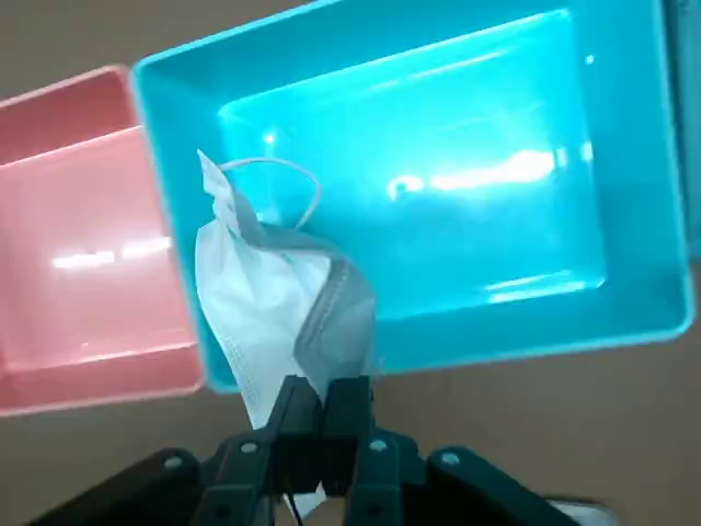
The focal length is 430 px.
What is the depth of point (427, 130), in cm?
35.4
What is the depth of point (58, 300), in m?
0.45
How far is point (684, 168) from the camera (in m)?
0.24
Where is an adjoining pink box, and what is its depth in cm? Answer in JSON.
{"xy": [95, 329], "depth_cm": 44.8}
